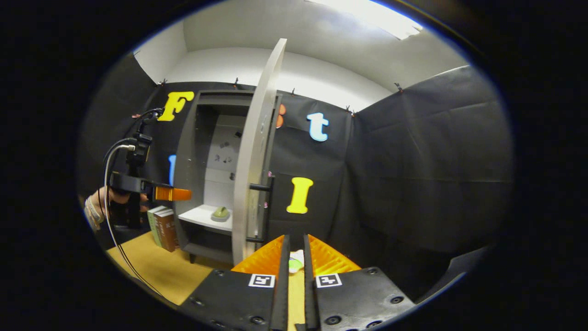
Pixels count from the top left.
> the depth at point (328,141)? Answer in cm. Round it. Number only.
104
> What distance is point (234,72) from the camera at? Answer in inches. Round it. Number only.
49
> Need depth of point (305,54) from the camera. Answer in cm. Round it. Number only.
160
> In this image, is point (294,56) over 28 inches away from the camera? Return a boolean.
True
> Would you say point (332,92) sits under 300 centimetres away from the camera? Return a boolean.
True
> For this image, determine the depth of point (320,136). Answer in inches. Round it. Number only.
40
